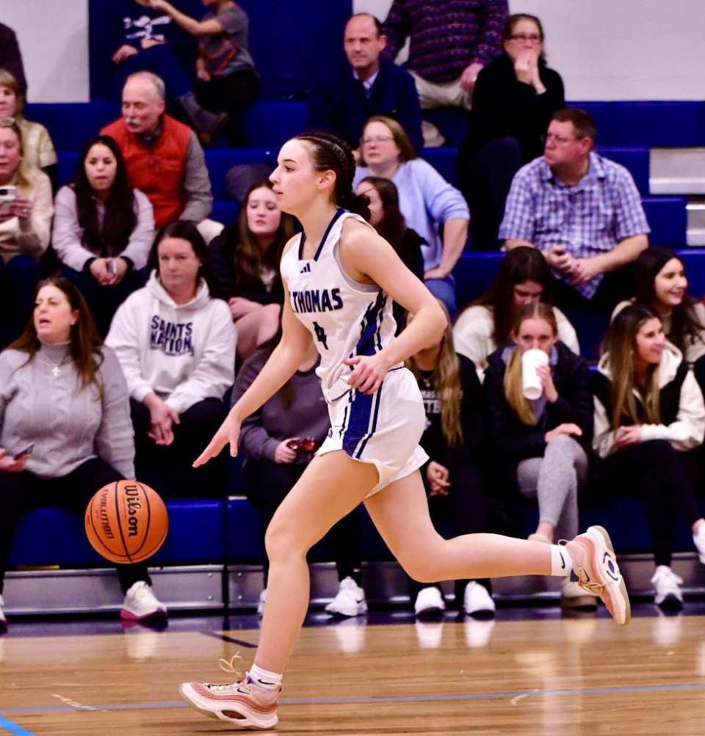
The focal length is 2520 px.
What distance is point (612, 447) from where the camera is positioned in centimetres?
1202

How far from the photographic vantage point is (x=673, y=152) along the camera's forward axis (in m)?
16.8

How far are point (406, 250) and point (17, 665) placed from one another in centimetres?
433

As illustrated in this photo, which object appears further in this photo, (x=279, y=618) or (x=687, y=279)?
(x=687, y=279)

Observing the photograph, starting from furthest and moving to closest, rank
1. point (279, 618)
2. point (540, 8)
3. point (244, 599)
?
point (540, 8) > point (244, 599) > point (279, 618)

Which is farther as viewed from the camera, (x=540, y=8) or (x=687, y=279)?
(x=540, y=8)

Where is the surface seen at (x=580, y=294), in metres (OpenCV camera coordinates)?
(1.23, -0.40, 13.64)

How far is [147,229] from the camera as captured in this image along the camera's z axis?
1328 cm

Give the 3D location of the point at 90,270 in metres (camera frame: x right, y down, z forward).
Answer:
(-1.33, -0.50, 12.84)

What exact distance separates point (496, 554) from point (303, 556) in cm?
65

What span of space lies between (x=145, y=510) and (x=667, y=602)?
2636mm

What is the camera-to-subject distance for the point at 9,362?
450 inches

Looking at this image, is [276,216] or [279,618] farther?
[276,216]

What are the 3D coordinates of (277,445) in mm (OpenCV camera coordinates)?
(-333, 345, 11266)

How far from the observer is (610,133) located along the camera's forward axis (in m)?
17.4

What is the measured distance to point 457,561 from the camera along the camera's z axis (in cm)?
673

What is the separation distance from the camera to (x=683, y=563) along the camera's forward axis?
11.9 metres

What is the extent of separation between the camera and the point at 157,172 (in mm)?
14070

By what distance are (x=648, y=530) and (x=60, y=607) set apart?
2.83 metres

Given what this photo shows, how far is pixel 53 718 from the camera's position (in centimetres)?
659

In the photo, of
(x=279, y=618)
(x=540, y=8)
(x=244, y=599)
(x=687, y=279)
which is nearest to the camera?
(x=279, y=618)

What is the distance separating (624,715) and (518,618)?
4058mm

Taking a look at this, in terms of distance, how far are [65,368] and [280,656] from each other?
17.4ft
